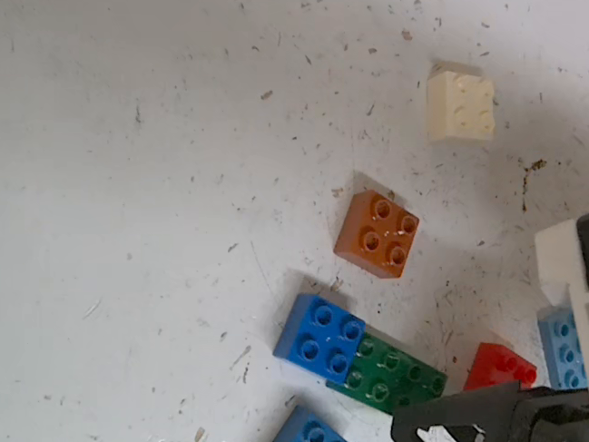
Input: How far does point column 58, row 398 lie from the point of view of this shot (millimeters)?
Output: 259 mm
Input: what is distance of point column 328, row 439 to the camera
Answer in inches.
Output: 11.2 in
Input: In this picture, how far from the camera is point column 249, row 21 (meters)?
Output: 0.304 m
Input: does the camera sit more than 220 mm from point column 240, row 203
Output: yes
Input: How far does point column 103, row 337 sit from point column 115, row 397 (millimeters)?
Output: 24 mm
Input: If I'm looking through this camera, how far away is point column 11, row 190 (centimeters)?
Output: 26.2 cm
